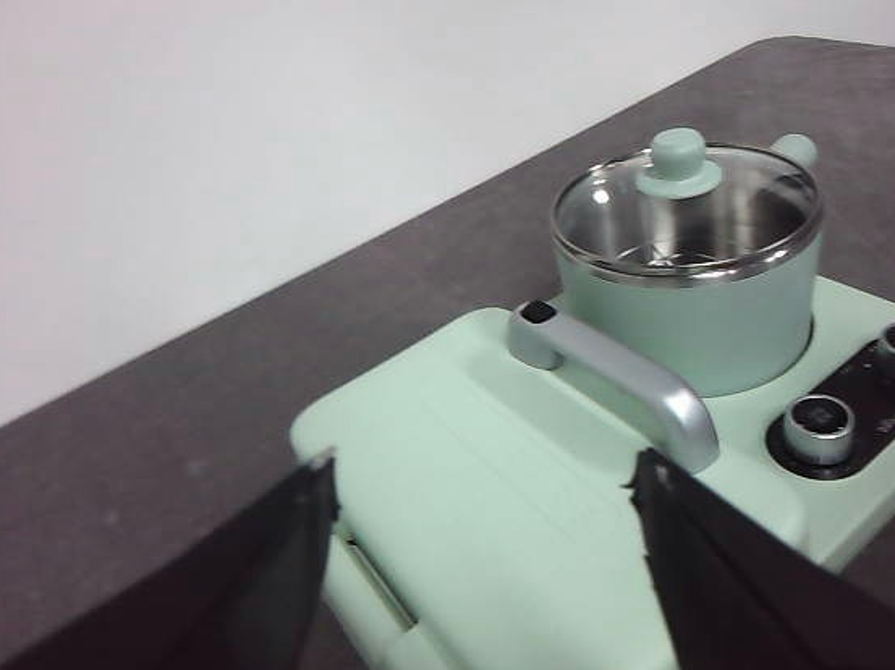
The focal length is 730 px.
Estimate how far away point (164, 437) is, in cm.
58.5
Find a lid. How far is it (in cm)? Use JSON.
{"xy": [683, 212], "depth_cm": 44.0}
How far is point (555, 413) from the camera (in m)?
0.397
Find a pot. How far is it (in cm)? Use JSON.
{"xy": [693, 277], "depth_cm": 38.8}
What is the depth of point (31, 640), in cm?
44.7
